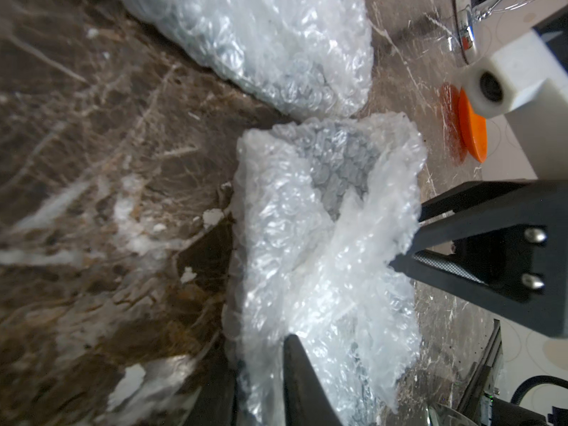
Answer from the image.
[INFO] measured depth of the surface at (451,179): 0.38 m.
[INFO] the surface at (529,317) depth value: 0.13 m.
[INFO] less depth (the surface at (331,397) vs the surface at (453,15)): The surface at (331,397).
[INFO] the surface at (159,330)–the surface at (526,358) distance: 0.81 m.
